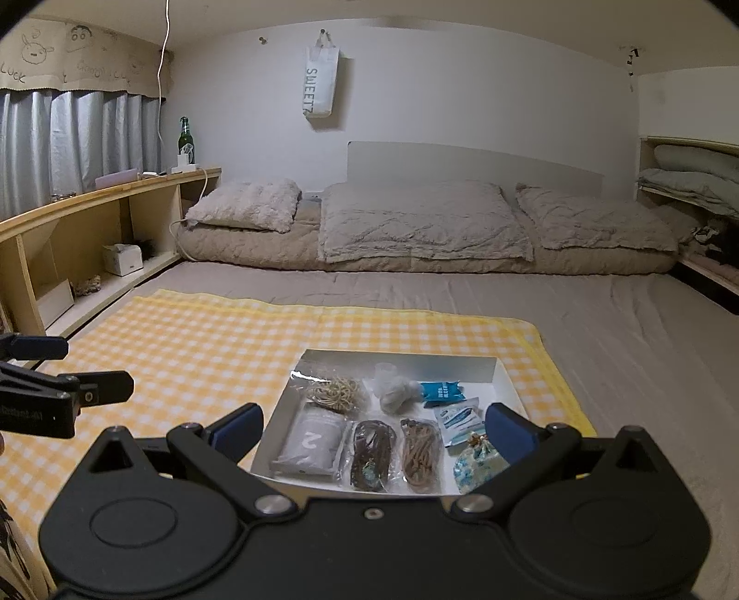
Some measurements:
Question: Of the surface at (400, 315) and the surface at (397, 38), which sits deeper in the scene? Reply in plain English.
Answer: Between the surface at (400, 315) and the surface at (397, 38), the greater distance from the camera belongs to the surface at (397, 38).

Question: Of the surface at (610, 390) and the surface at (132, 116), which sits deeper in the scene? Reply in plain English.
Answer: Between the surface at (610, 390) and the surface at (132, 116), the greater distance from the camera belongs to the surface at (132, 116).

Question: Work out how far the surface at (452, 219) is from the surface at (132, 116). Roughly is fine. Reply in plain English.
Answer: The direct distance between the surface at (452, 219) and the surface at (132, 116) works out to 136cm.

Question: Work out how far the surface at (452, 219) is from the camera's viewpoint. Roughly is fine. Reply in plain English.
Answer: Measured from the camera, the surface at (452, 219) is 110cm away.

Question: The surface at (326, 99) is how far from the camera? Roughly is fine. Reply in plain English.
Answer: The camera sees the surface at (326, 99) at a depth of 110cm.

Question: Along the viewing direction, how far away is the surface at (657, 280)? Roughly is fine. Reply in plain English.
Answer: The depth at the surface at (657, 280) is 100cm.

